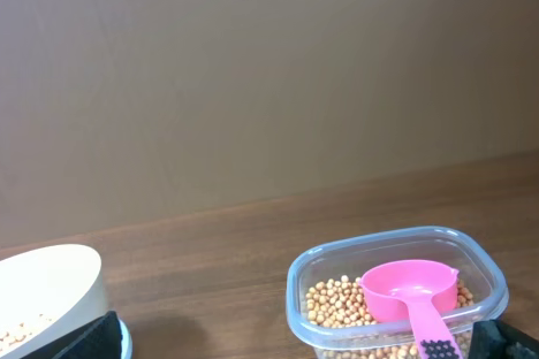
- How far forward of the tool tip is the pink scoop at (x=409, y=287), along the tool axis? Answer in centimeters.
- 18.9 centimeters
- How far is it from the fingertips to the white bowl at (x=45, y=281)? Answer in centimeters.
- 38.2 centimeters
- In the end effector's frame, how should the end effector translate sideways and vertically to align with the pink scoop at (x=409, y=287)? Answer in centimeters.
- 9.1 centimeters to the right / 13.0 centimeters down
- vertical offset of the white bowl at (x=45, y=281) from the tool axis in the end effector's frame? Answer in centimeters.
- 15.9 centimeters down
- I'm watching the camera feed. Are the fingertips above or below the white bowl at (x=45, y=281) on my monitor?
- below
